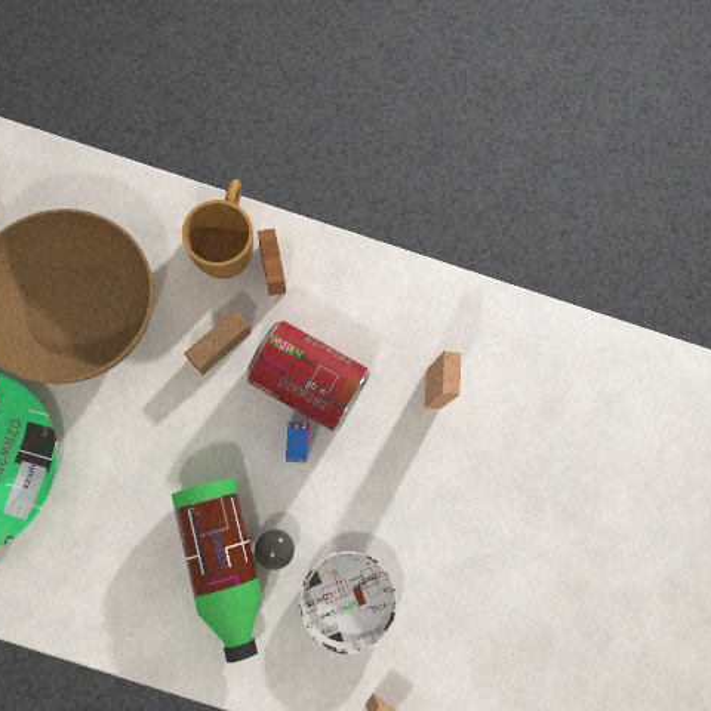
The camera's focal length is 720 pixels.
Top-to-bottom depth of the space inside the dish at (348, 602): 2.7cm
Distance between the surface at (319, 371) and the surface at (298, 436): 6.8cm
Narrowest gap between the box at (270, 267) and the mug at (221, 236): 0.5cm
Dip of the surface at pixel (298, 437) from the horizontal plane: 0°
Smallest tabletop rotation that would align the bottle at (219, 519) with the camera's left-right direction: 75°
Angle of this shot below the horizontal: 77°
